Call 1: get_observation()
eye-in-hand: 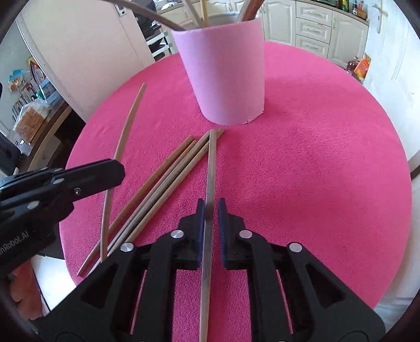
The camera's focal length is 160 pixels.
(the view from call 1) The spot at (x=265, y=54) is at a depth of 9.8 inches.
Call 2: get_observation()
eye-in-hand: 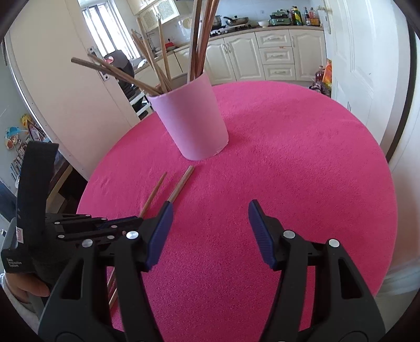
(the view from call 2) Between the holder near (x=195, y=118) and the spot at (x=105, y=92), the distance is 16.6 inches.
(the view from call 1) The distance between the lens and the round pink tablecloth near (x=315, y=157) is 5.4 inches.
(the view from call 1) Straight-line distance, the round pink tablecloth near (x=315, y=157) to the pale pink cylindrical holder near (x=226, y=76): 4.5 inches.
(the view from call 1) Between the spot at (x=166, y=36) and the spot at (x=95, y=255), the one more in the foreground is the spot at (x=95, y=255).
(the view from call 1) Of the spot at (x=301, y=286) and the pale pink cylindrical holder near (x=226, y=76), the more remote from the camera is the pale pink cylindrical holder near (x=226, y=76).
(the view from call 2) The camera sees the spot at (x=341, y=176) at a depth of 5.6 inches.
